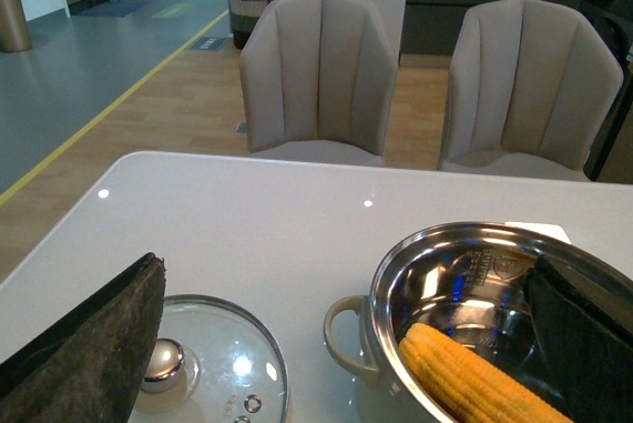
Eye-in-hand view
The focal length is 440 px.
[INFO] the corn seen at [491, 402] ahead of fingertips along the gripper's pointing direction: 109 mm
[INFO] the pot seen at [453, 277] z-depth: 434 mm
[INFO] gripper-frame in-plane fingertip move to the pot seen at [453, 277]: Right 141 mm, down 233 mm
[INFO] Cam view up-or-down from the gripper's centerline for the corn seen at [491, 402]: Down
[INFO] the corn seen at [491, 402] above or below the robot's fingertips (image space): Below
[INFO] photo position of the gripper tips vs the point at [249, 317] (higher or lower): Higher
